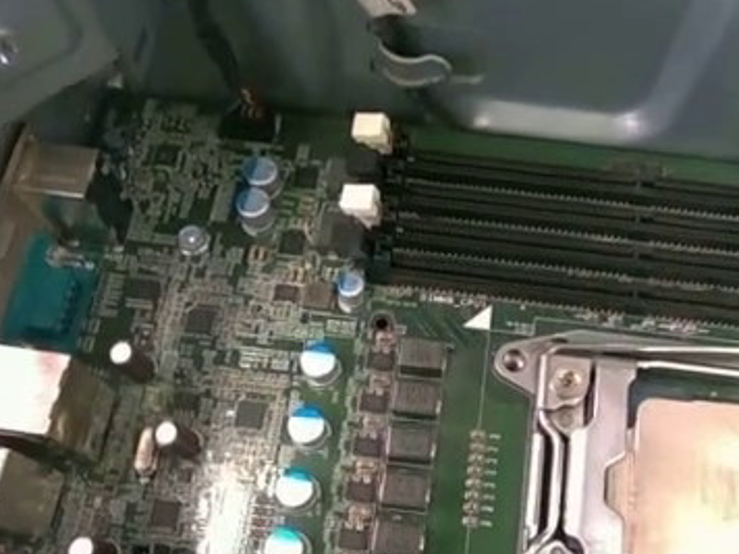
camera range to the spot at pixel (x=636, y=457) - 17.5 cm.
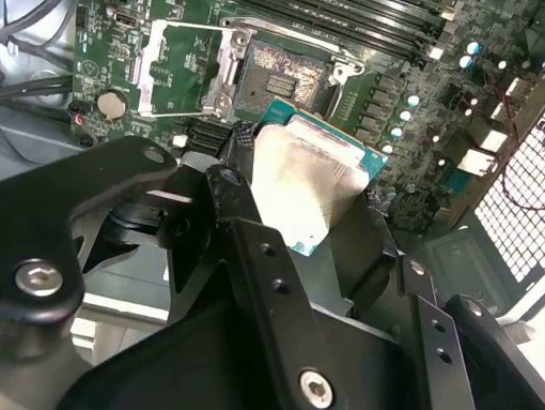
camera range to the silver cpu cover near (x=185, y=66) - 29.6 cm.
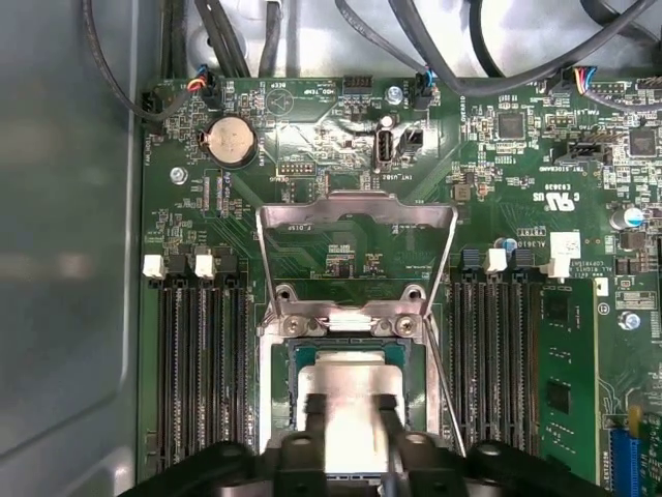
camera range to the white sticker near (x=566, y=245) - 17.7 cm.
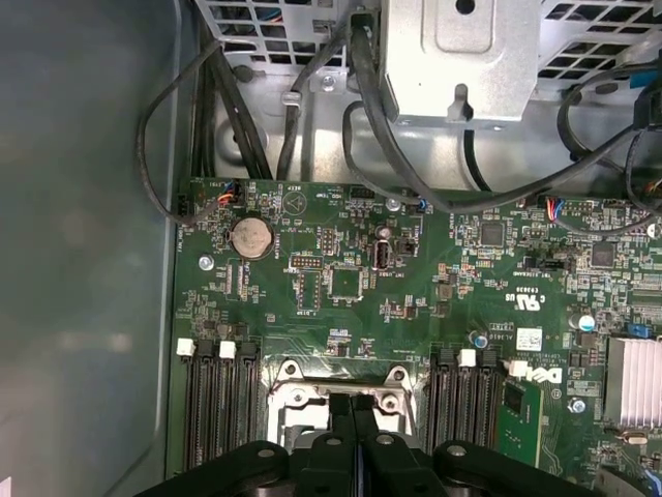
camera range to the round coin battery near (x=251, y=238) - 20.5 cm.
